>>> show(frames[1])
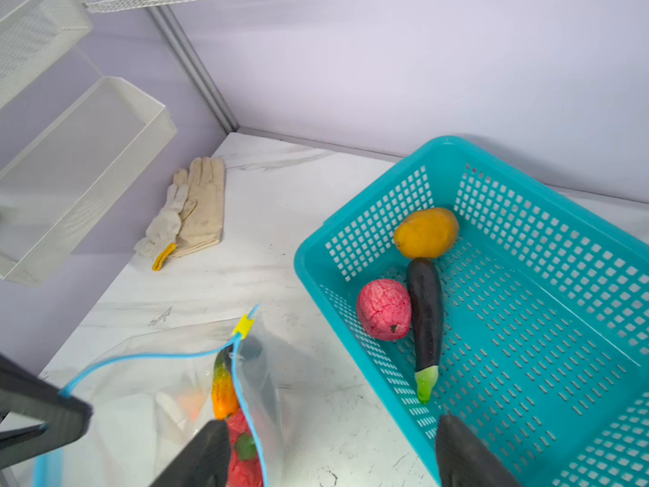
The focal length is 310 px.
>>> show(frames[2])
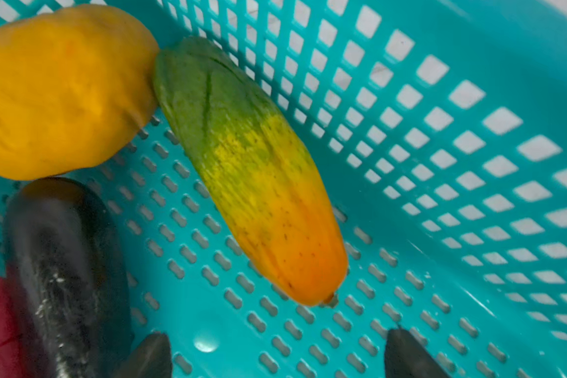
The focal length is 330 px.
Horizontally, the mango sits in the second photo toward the left.
